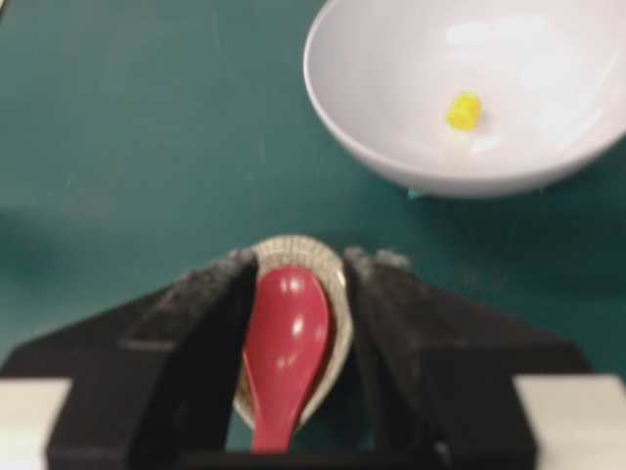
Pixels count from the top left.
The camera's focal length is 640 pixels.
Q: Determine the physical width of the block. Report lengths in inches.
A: 0.7 inches.
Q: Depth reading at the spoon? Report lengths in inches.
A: 10.5 inches.
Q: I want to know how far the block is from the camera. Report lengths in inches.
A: 12.2 inches.
